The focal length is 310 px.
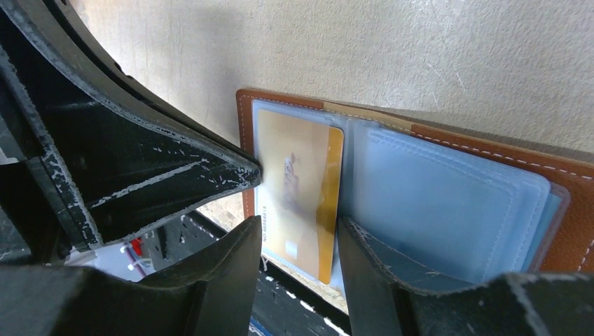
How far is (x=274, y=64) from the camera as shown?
0.15m

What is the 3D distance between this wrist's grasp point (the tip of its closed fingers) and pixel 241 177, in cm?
3.9

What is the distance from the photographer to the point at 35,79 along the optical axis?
0.09 meters

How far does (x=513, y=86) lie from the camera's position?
0.295ft

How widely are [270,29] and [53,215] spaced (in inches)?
4.69

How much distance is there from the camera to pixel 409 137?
0.11 m

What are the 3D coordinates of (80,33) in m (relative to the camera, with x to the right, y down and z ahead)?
(-0.084, -0.053, 0.114)

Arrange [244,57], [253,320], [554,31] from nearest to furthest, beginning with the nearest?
[554,31] < [244,57] < [253,320]

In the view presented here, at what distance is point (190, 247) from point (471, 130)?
261mm

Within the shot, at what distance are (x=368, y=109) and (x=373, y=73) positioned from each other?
1.4cm

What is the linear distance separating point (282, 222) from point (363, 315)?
9.0 cm

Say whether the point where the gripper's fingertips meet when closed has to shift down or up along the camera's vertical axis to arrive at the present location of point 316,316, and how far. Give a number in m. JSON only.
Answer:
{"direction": "down", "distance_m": 0.066}

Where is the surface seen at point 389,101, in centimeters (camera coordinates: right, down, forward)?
(3.3, -2.7, 11.6)

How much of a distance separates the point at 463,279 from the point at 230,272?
0.08 meters

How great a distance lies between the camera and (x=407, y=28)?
10.3cm

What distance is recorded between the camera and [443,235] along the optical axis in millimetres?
110

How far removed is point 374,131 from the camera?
0.12m

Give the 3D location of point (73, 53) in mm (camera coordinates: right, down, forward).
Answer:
(-75, -39, 99)

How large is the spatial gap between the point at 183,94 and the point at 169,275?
6.54 inches

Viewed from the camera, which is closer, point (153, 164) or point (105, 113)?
point (105, 113)

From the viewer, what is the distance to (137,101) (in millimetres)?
120

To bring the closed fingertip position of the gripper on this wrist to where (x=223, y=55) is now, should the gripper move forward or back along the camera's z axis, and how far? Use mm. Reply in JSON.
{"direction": "forward", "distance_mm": 21}

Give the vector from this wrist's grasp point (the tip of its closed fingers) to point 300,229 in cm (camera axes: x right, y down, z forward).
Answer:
(0.1, 0.4, 1.4)

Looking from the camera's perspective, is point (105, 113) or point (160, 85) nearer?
point (105, 113)

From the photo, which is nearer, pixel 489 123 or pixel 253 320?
pixel 489 123

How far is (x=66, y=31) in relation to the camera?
0.357 feet

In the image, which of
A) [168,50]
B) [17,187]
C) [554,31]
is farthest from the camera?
[168,50]
